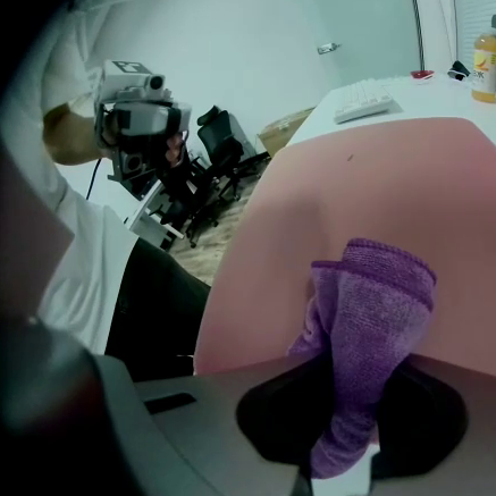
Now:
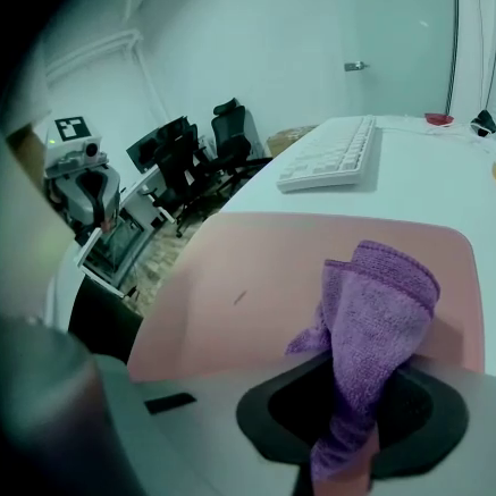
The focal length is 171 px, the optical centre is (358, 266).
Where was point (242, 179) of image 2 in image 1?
[242, 179]
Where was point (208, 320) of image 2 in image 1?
[329, 173]
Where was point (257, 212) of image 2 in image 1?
[327, 133]
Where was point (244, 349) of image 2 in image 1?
[371, 169]
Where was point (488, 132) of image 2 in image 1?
[464, 75]
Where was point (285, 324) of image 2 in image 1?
[392, 154]
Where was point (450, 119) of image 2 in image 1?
[430, 72]
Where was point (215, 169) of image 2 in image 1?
[212, 176]
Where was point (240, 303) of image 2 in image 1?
[352, 158]
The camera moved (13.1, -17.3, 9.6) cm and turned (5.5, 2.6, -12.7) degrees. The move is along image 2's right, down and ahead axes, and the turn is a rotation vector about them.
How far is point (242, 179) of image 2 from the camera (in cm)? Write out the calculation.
Same point in image 1: (242, 179)
Lens distortion: too large to triangulate
Depth ≈ 185.5 cm
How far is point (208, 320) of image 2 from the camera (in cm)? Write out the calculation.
Same point in image 1: (329, 173)
Lens distortion: too large to triangulate
Depth ≈ 14.0 cm
